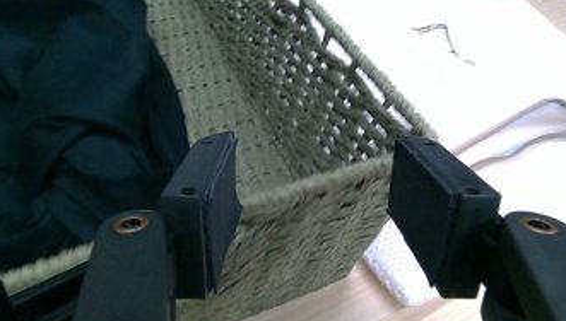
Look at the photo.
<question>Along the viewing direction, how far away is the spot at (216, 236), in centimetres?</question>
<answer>From where the picture was taken, the spot at (216, 236) is about 8.3 cm away.</answer>
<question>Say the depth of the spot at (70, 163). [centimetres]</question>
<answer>The distance from the camera to the spot at (70, 163) is 18.0 cm.</answer>
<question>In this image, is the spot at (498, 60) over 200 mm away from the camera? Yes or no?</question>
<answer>Yes.</answer>
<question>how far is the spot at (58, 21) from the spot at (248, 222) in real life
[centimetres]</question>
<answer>A string stretched from the spot at (248, 222) to the spot at (58, 21) would measure 21.9 cm.</answer>
